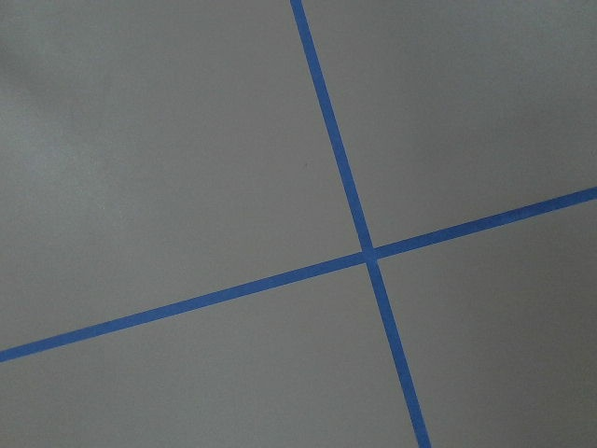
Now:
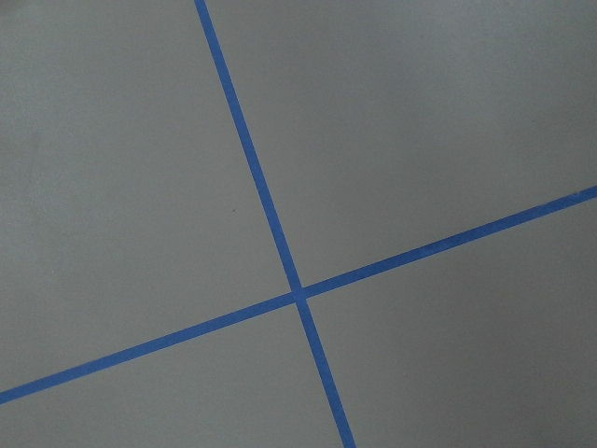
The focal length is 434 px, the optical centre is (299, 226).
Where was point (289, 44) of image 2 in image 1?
out of view
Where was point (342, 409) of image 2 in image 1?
[409, 373]
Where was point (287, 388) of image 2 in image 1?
[353, 348]
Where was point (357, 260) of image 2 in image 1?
[433, 223]
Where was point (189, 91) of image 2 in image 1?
[266, 38]
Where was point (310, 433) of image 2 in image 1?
[374, 394]
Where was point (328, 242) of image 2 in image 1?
[404, 202]
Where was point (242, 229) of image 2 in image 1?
[314, 184]
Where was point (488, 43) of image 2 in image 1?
out of view
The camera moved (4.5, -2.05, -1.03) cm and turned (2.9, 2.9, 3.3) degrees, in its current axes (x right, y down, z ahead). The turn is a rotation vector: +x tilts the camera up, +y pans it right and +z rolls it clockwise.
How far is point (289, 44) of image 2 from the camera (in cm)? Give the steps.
Same point in image 1: out of view, so can't triangulate
Estimated depth ≈ 42.2 cm
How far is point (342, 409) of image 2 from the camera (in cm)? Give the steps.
Same point in image 1: (409, 373)
Lens distortion: small
Corrected for the turn = (409, 373) rotated by (-2.9, -2.9, -3.3) degrees = (397, 390)
Disparity in x = 397 - 342 = 55 px
Pixels from centre = 397 - 299 = 98 px
Depth = (focal length · move right - pixels from centre · move ahead) / disparity = (434 · 4.5 - 98 · (-1.03)) / 55 = (1953 - (-100.94)) / 55 = 2053.94 / 55 = 37.3 cm
